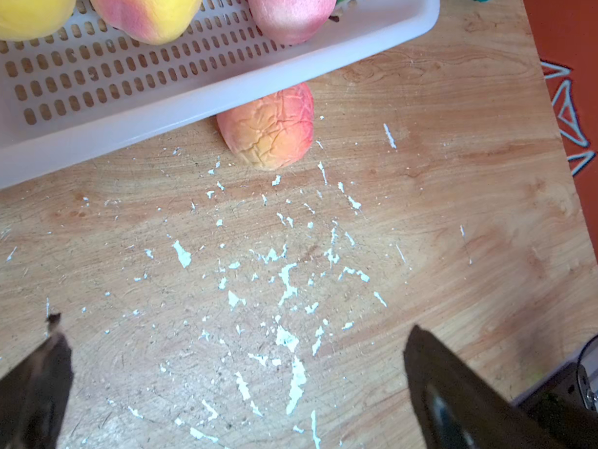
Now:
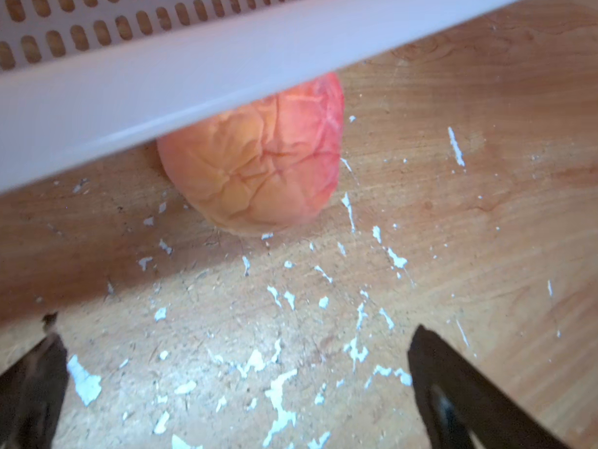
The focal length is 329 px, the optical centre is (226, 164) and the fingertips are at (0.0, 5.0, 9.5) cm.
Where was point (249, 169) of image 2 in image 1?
[271, 128]
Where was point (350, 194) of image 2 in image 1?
[323, 162]
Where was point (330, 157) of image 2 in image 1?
[307, 123]
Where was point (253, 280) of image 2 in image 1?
[268, 208]
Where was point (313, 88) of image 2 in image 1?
[298, 92]
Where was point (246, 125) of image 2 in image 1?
[269, 109]
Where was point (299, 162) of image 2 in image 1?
[293, 124]
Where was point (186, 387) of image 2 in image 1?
[234, 264]
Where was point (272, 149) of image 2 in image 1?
[281, 119]
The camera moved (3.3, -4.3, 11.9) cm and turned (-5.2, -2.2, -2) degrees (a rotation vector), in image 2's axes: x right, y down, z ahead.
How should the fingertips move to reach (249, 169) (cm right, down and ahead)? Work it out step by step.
Match in image 1: (271, 128)
Lens distortion: small, but non-square pixels can throw off triangulation
Depth ≈ 10.2 cm
Right of the camera = (x − centre x) × depth / focal length = (249 − 226) × 10.2 / 329 = 0.7 cm
Down from the camera = (y − centre y) × depth / focal length = (169 − 164) × 10.2 / 329 = 0.2 cm
From the fingertips = (right, down, depth) − fingertips = (0.7, 0.2, 10.2) − (0.0, 5.0, 9.5) = (0.7, -4.8, 0.7) cm
Would closing now pinch that exact spot? no
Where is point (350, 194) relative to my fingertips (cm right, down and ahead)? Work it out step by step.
Match in image 1: (323, 162)
Lens distortion: small
Without the rotation = (323, 162) rotated by (5.2, 2.2, 2) degrees = (338, 136)
Shift in y = 136 − 194 = -58 px
Pixels from centre = 136 − 164 = -28 px
Depth = (focal length × move down − pixels from centre × move ahead) / shift = (329 × (-4.3) − (-28) × 11.9) / (-58) = (-1414.7 − (-333.2)) / (-58) = -1081.5 / (-58) = 18.6 cm
Right of the camera = (x − centre x) × depth / focal length = (350 − 226) × 18.6 / 329 = 7.0 cm
Down from the camera = (y − centre y) × depth / focal length = (194 − 164) × 18.6 / 329 = 1.7 cm
From the fingertips = (right, down, depth) − fingertips = (7.0, 1.7, 18.6) − (0.0, 5.0, 9.5) = (7.0, -3.3, 9.1) cm
Would closing now pinch that exact spot? no
